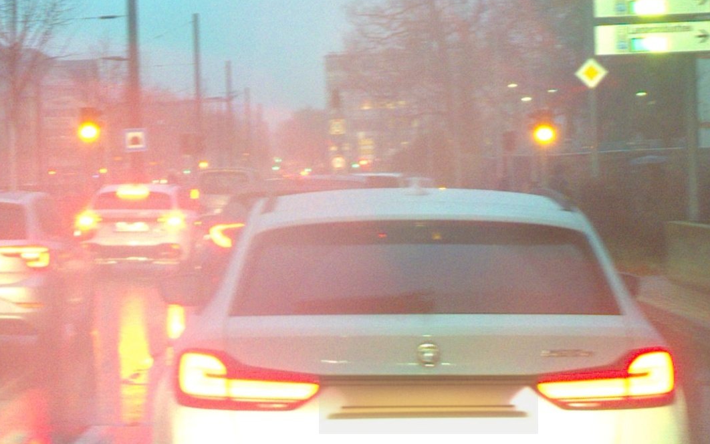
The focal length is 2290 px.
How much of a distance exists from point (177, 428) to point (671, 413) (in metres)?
1.56

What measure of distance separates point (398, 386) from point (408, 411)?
0.28 ft

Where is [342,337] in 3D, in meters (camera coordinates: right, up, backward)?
(-0.04, -0.36, -7.17)

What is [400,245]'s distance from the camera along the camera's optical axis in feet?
23.7

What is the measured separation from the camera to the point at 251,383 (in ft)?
23.6

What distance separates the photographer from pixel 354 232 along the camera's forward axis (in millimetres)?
7460

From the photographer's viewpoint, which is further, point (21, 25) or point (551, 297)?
point (21, 25)

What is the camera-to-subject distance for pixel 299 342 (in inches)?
283

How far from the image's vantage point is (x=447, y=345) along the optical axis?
7163mm

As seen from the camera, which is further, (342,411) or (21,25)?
(21,25)

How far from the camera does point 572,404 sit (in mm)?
7151

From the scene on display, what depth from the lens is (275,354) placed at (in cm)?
719

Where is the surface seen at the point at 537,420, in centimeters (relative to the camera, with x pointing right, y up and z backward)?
(57, -61, -718)

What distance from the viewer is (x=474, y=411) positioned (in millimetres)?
7116

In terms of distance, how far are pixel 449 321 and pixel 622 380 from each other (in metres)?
0.57

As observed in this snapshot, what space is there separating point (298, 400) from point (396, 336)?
0.37 metres

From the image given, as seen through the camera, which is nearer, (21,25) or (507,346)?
(507,346)

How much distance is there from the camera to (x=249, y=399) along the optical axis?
7183 mm

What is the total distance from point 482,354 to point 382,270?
1.33ft

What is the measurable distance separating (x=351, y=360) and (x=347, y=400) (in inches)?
5.0

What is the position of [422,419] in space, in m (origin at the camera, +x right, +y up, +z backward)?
(0.21, -0.61, -7.14)
